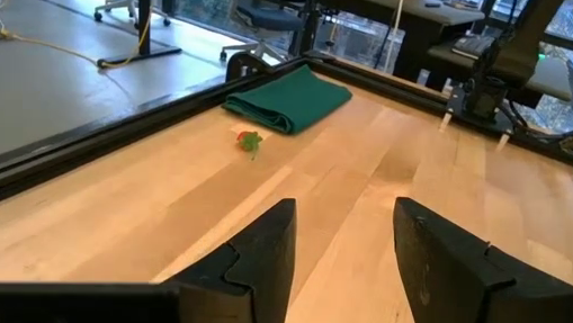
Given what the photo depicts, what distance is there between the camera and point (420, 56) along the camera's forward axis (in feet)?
3.27

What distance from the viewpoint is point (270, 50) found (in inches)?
132.93

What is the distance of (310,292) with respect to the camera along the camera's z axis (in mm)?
282

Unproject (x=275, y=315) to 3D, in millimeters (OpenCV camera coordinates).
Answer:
(-2, 34, 80)

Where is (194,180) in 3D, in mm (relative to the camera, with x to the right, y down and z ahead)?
(-92, 19, 374)

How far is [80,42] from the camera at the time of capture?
116.85 inches

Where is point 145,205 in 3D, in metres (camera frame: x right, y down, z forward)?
(-0.123, 0.038, 0.331)

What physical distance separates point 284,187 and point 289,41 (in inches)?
123.00

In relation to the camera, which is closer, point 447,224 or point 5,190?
point 447,224

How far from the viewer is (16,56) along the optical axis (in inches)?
99.53

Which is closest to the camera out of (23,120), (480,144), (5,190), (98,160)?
(5,190)

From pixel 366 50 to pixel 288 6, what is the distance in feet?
3.74

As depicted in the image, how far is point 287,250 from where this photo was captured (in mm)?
89

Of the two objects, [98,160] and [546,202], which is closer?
[98,160]

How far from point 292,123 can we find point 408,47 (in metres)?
0.67

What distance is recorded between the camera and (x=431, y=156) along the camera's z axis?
0.53m

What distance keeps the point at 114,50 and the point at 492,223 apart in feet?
10.45

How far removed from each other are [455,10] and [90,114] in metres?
1.91

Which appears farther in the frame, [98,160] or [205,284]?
[98,160]

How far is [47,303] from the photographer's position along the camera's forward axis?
0.04m

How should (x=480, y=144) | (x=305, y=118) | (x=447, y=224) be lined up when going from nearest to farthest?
(x=447, y=224) → (x=305, y=118) → (x=480, y=144)

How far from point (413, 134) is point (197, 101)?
342 millimetres

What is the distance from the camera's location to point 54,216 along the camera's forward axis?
0.989ft
